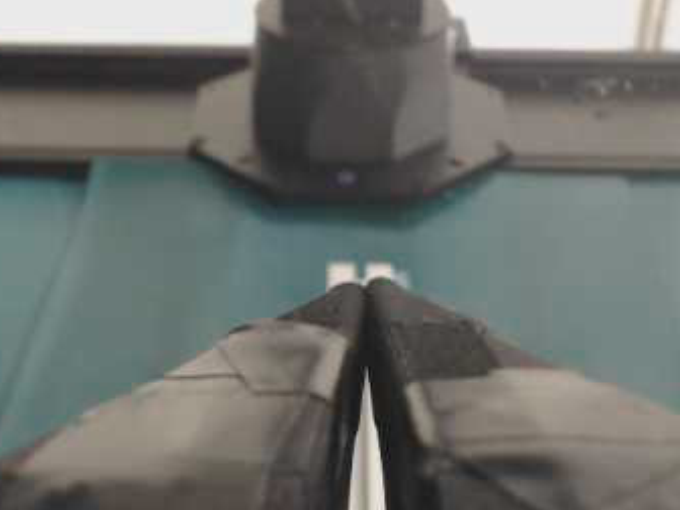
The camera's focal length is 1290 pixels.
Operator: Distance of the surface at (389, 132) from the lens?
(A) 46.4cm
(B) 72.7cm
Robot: (B)
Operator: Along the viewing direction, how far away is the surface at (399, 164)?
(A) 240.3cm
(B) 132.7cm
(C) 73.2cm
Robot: (C)
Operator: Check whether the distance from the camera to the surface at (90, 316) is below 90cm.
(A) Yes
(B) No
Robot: (A)
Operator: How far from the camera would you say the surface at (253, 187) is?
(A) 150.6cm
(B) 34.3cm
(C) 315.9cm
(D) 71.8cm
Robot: (D)
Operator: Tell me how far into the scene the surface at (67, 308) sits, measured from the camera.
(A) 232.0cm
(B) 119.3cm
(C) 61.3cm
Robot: (C)
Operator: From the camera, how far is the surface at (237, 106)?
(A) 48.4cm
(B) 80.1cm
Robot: (B)
